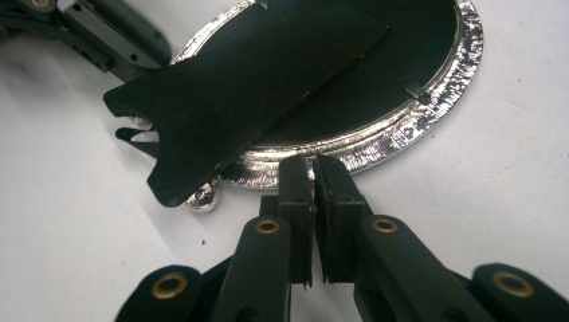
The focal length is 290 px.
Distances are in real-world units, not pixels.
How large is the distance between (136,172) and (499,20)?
0.202 m

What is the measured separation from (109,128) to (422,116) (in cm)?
14.3

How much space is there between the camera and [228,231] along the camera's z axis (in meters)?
0.110

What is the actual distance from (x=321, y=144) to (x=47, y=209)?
115 millimetres

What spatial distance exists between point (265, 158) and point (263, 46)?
6.4 centimetres

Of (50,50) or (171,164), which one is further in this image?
(50,50)

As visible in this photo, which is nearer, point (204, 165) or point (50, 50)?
point (204, 165)

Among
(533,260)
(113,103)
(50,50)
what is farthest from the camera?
(50,50)

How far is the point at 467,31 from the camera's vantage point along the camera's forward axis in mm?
141

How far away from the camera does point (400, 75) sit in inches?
5.11

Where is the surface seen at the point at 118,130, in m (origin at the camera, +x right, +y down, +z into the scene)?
(-0.073, -0.013, 0.129)

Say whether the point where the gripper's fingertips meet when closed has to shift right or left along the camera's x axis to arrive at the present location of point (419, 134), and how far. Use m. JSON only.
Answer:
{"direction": "right", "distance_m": 0.047}

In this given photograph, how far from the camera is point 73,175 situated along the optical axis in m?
0.127

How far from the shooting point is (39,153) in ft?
0.441

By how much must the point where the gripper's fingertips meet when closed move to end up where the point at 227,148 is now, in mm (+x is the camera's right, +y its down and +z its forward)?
(-30, -11, -3)

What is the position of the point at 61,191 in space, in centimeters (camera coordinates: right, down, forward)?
(-9.5, 1.3, 12.4)

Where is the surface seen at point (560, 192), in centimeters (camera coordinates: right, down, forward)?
(10.4, 1.2, 10.9)

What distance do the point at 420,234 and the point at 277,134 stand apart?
6.6 cm

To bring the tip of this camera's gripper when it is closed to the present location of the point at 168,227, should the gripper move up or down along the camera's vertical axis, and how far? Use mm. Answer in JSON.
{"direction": "down", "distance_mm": 19}

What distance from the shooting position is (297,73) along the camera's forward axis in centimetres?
13.0

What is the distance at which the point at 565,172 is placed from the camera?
4.44 inches

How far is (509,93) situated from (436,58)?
0.123 ft

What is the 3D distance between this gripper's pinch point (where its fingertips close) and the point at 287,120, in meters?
0.027

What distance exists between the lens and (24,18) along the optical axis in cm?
12.7

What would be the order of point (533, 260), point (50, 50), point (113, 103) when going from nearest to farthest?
1. point (533, 260)
2. point (113, 103)
3. point (50, 50)

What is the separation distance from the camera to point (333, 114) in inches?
4.83
